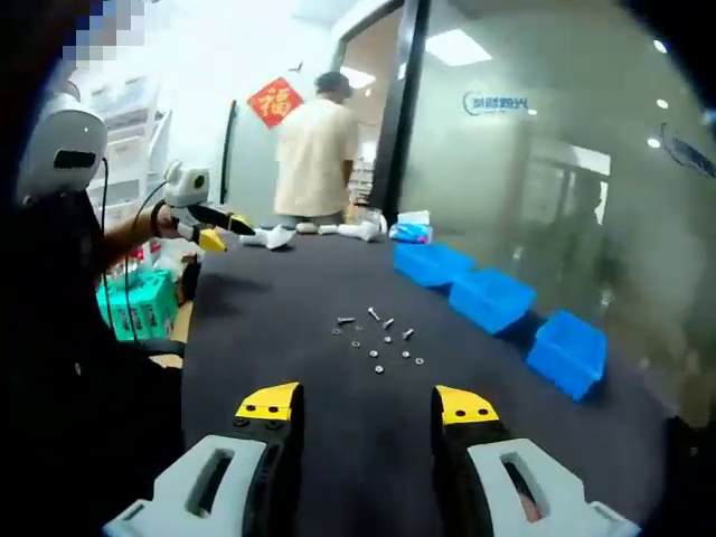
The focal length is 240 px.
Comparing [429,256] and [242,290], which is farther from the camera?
[429,256]

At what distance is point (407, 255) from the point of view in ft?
1.613

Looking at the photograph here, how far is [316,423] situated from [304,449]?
1.11 inches

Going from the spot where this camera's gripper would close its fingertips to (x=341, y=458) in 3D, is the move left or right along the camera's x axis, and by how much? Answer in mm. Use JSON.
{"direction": "left", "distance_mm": 32}

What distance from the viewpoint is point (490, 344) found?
1.016ft

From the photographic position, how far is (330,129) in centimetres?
85.5

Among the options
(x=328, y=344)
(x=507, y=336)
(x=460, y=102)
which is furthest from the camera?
(x=460, y=102)

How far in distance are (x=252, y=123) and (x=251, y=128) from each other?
0.119 feet

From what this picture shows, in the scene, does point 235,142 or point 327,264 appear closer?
point 327,264

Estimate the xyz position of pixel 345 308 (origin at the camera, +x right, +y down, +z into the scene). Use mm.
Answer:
(-35, 48, 350)

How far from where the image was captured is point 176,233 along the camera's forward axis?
1.014ft

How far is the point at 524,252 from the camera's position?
53.3 cm

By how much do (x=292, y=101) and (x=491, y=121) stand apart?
4.928 feet

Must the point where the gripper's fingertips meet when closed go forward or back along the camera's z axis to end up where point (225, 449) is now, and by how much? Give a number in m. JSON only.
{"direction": "back", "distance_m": 0.080}

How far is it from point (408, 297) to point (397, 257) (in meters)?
0.131

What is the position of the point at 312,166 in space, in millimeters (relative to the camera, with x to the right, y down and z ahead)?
(-239, -466, 911)

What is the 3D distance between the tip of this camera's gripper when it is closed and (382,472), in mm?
94

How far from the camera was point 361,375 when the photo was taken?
0.231m

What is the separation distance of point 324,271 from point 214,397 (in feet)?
1.081

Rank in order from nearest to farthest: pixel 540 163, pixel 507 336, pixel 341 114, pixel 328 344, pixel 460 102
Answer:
pixel 328 344
pixel 507 336
pixel 540 163
pixel 460 102
pixel 341 114

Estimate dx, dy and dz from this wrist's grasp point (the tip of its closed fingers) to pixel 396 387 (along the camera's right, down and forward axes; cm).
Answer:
(1.7, 5.9, 9.4)

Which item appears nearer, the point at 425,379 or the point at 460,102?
the point at 425,379

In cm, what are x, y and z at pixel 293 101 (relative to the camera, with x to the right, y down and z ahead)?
(-56.4, -131.0, 135.6)

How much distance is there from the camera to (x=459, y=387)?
226 mm

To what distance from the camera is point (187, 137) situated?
1.128m

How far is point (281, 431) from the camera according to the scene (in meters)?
0.064

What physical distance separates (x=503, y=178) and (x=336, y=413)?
0.681m
